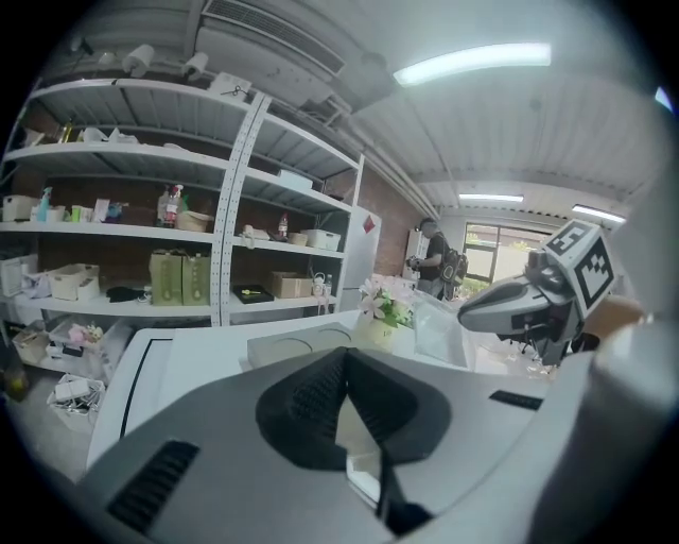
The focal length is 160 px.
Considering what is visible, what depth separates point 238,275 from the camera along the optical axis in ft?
4.641

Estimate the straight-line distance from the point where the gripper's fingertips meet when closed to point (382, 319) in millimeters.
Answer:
310

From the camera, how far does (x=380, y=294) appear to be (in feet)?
1.332

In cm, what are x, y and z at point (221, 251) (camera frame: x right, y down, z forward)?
(-70.3, -11.8, 80.3)

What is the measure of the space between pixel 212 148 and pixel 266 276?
136.4 centimetres

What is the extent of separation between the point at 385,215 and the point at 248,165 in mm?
2398

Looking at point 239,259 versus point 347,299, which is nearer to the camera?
point 239,259

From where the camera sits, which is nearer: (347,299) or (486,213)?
(347,299)

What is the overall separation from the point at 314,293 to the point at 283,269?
23.07 inches

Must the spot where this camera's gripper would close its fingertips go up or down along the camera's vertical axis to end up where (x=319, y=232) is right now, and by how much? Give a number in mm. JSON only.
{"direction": "up", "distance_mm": 362}

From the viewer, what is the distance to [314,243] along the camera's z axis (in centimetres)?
124.8

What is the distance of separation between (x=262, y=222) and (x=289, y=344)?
152.9 centimetres

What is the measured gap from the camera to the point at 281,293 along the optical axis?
3.802ft

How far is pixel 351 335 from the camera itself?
37.7 cm

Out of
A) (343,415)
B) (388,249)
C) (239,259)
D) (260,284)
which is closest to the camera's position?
(343,415)

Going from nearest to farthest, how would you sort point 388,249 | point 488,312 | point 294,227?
1. point 488,312
2. point 294,227
3. point 388,249

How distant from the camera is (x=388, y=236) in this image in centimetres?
311.2

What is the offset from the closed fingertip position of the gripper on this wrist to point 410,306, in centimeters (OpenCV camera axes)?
(17.4, 4.0, 29.4)

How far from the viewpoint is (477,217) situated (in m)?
3.418

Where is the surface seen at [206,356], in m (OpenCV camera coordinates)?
(-0.275, 0.173, 0.245)

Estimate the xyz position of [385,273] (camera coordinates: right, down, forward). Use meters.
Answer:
(0.921, 0.043, 3.287)

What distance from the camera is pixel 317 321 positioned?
53.7cm

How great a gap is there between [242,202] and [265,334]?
1.437 metres

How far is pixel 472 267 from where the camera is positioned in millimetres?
3576

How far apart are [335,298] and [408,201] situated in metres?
3.133

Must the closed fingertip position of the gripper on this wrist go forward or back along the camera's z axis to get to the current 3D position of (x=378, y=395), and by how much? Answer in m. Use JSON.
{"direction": "back", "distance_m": 0.037}
